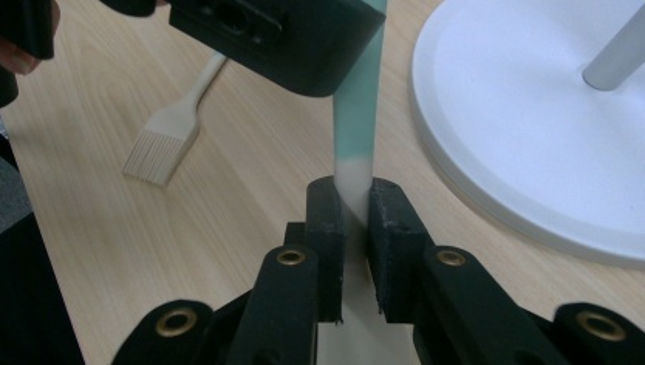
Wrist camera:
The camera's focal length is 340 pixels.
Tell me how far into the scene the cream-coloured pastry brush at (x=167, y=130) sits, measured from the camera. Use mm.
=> 200 mm
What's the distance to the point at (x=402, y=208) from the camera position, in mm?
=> 80 mm
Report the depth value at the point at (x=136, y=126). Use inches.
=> 8.3 in
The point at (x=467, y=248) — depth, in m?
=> 0.162 m
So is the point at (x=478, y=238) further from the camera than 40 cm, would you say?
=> no
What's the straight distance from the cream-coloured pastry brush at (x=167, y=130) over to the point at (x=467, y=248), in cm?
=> 17.8 cm
